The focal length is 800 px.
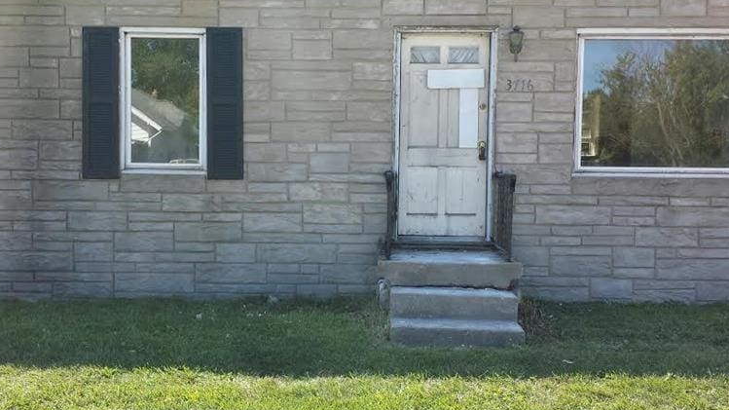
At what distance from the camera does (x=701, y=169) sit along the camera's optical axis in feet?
24.2

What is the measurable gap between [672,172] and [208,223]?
4.26 metres

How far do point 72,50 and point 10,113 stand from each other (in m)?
0.82

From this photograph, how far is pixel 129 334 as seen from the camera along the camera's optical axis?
5.99 metres

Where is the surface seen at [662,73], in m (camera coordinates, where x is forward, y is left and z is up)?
(7.39, -2.72, 1.20)

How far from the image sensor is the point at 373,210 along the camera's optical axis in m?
7.34

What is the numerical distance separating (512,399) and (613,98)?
377 cm

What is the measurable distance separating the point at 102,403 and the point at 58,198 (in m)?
3.34

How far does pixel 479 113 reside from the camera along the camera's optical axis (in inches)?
292

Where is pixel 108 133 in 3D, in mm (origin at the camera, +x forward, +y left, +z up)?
(7286, 2347, 652)

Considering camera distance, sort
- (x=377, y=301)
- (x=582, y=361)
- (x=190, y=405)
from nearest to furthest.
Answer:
(x=190, y=405) → (x=582, y=361) → (x=377, y=301)

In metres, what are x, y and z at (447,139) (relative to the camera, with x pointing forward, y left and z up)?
(7.47, -0.77, 0.61)

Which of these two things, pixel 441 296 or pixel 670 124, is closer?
pixel 441 296

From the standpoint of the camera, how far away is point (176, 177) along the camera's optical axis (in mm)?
7343

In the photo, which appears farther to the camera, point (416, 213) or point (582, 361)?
point (416, 213)

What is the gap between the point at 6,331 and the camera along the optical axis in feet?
19.9

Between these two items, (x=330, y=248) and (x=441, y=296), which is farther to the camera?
(x=330, y=248)

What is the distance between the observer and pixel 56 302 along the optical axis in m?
7.21

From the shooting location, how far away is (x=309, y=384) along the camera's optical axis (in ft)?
16.0

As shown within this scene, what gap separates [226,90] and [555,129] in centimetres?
301

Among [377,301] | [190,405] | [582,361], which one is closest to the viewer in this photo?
[190,405]

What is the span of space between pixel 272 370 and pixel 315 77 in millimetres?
3062

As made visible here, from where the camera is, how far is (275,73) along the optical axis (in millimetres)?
7297
